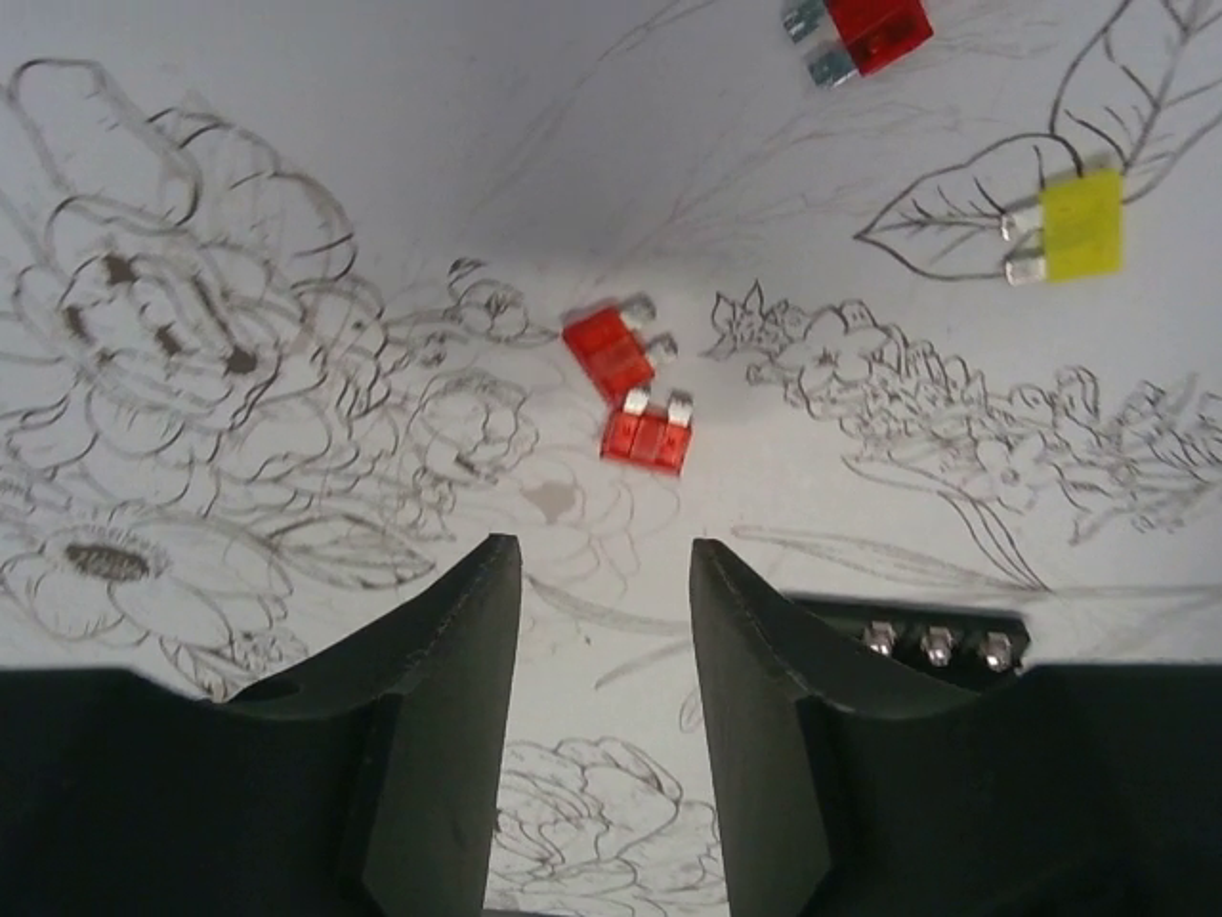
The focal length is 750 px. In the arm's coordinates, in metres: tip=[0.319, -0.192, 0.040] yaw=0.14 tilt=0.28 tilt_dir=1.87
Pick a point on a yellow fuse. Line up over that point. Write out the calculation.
Yellow fuse: pixel (1083, 209)
Where the gripper would land: (591, 461)
Gap right in the picture ≈ 0.090 m
Gap up in the picture ≈ 0.062 m
Picture right, in the arm's axes = (cos(yaw), sin(yaw)) = (cos(0.14), sin(0.14)) = (0.990, 0.140)
Picture up, in the arm's axes = (-sin(yaw), cos(yaw)) = (-0.140, 0.990)
Move = gap right * picture right + gap up * picture up = 0.090 * (0.990, 0.140) + 0.062 * (-0.140, 0.990) = (0.080, 0.074) m
Goal = tip + move = (0.319, -0.192) + (0.080, 0.074) = (0.399, -0.118) m
Length of the move = sqrt(0.080^2 + 0.074^2) = 0.109 m
Already lined up (within 0.02 m)? 0.109 >= 0.02, so no
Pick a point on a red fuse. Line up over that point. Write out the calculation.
Red fuse: pixel (646, 434)
Where the gripper would land: (591, 461)
Gap right in the picture ≈ 0.013 m
Gap up in the picture ≈ 0.010 m
Picture right, in the arm's axes = (cos(yaw), sin(yaw)) = (cos(0.14), sin(0.14)) = (0.990, 0.140)
Picture up, in the arm's axes = (-sin(yaw), cos(yaw)) = (-0.140, 0.990)
Move = gap right * picture right + gap up * picture up = 0.013 * (0.990, 0.140) + 0.010 * (-0.140, 0.990) = (0.011, 0.012) m
Goal = tip + move = (0.319, -0.192) + (0.011, 0.012) = (0.330, -0.180) m
Length of the move = sqrt(0.011^2 + 0.012^2) = 0.016 m
Already lined up (within 0.02 m)? 0.016 < 0.02, so yes
